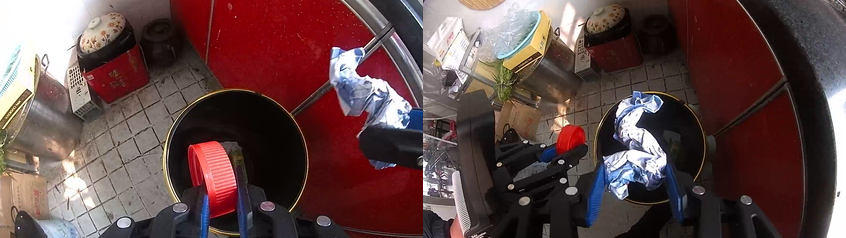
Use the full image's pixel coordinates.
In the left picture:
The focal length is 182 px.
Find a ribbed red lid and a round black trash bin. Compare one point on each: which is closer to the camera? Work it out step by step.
Ribbed red lid: pixel (213, 177), depth ≈ 9.5 cm
Round black trash bin: pixel (279, 119), depth ≈ 33.3 cm
Depths: 9.5 < 33.3
Closer: ribbed red lid
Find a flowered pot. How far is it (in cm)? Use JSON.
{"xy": [101, 36], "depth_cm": 51.1}
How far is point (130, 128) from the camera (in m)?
0.77
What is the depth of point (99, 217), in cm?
61.5
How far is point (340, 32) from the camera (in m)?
0.20
